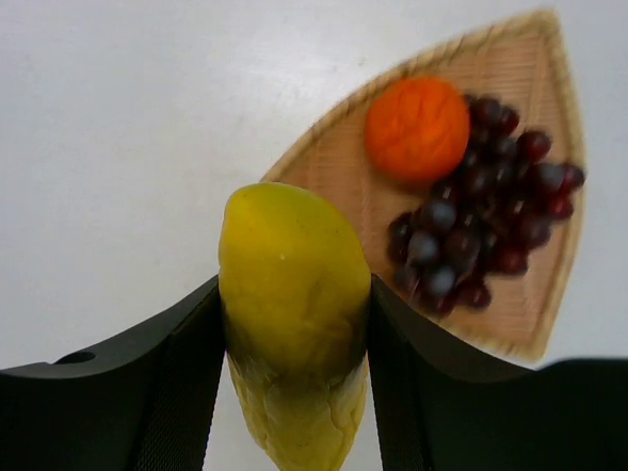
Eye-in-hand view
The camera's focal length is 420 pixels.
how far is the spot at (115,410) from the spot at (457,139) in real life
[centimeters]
22.9 cm
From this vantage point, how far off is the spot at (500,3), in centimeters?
29.1 cm
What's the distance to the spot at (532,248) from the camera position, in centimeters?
25.3 cm
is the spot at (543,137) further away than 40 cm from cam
nope
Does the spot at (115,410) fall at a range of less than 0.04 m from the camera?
nope
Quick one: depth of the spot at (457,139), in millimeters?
244 mm
